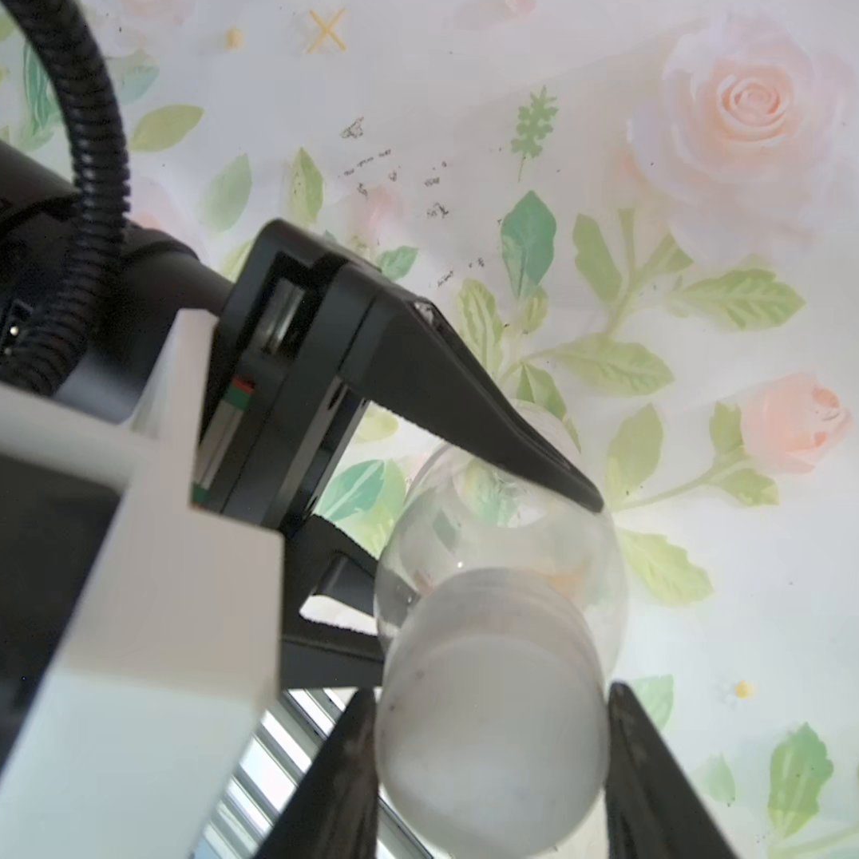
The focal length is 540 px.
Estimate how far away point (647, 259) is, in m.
0.283
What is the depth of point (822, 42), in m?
0.267
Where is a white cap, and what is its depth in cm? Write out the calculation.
Position in the image: (491, 714)
Edge pixels: (378, 713), (607, 713)
Apparent size = 607 − 378 = 229 px
Real size ≈ 3.5 cm
Depth = focal length × real size / apparent size = 540 × 3.5 / 229 = 8.3 cm
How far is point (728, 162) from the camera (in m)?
0.275
